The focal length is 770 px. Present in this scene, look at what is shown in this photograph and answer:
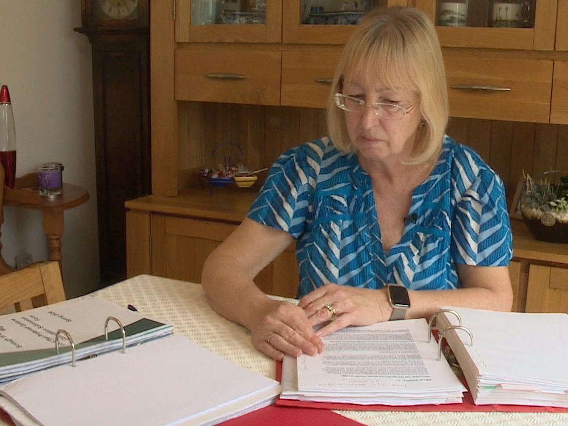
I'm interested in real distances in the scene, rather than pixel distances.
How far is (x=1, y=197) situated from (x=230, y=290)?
1384mm

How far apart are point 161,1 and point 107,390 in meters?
1.91

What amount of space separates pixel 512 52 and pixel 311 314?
4.24 feet

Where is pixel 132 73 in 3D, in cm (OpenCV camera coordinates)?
(-56, -51, 285)

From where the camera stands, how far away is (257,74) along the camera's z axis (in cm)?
255

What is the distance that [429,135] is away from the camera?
1609mm

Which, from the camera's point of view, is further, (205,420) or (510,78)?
(510,78)

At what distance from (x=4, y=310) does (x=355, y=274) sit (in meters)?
0.70

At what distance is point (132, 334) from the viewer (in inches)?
46.4

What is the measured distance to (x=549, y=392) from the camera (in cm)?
104

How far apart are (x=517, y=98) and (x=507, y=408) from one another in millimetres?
1371

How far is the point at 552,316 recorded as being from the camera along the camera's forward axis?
51.2 inches

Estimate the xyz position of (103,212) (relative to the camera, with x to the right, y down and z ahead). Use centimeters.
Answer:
(-71, 0, 305)

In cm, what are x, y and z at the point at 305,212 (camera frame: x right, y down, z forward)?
(5, 0, 170)

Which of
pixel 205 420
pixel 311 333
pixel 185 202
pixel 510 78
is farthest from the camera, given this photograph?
pixel 185 202

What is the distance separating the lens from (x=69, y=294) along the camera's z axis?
3125mm

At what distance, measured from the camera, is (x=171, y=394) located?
1.01m

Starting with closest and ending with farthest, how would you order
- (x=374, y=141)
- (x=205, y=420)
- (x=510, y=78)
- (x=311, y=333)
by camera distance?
(x=205, y=420) → (x=311, y=333) → (x=374, y=141) → (x=510, y=78)

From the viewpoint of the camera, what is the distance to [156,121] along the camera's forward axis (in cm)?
273

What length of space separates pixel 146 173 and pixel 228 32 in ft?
2.12

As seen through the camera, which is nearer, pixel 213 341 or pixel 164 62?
pixel 213 341

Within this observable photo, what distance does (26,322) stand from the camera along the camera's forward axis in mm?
1224

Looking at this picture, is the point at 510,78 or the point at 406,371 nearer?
the point at 406,371
